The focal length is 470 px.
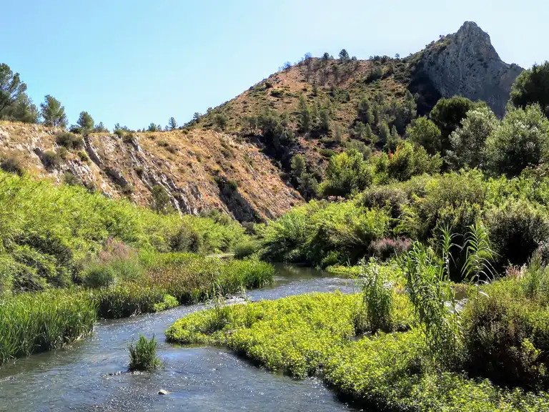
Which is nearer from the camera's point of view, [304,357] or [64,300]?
[304,357]

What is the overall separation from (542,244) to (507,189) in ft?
18.6

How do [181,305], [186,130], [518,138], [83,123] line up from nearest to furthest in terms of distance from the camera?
[181,305] < [518,138] < [83,123] < [186,130]

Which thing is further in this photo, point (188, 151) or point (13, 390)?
point (188, 151)

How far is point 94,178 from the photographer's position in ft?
149

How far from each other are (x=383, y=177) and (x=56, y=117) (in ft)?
124

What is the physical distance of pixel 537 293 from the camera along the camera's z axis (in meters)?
8.34

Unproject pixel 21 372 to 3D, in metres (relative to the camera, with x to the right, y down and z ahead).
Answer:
(-4.98, 3.26, 9.26)

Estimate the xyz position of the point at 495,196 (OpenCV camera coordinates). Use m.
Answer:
(9.94, -0.43, 21.19)

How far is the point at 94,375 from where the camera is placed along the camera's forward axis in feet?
29.7

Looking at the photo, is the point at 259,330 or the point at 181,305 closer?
the point at 259,330

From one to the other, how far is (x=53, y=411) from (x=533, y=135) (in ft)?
99.6

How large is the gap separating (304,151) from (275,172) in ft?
26.2

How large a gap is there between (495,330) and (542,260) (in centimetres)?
1030

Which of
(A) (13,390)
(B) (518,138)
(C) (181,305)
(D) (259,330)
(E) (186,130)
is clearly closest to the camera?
(A) (13,390)

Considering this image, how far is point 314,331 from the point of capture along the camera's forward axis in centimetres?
1070

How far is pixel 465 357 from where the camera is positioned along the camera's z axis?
24.4 feet

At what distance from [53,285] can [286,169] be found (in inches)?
2292

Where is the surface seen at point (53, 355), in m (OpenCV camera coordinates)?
(-4.88, 3.30, 10.43)

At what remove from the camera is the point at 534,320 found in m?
6.88

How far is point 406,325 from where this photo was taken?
422 inches

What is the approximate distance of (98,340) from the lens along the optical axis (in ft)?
38.5

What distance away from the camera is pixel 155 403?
781 cm
